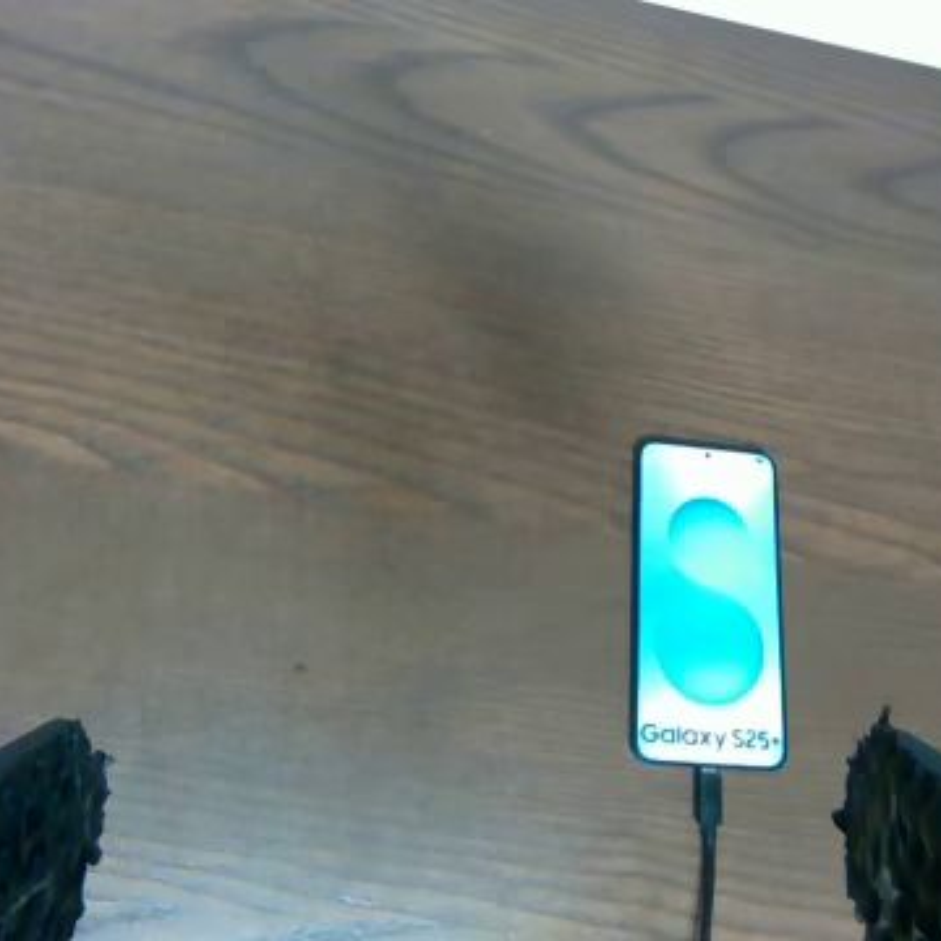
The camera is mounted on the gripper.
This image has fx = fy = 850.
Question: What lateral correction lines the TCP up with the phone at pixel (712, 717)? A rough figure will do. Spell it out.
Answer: Right by one hundred nine millimetres

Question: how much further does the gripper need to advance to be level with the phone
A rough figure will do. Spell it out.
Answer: Two hundred thirty-seven millimetres

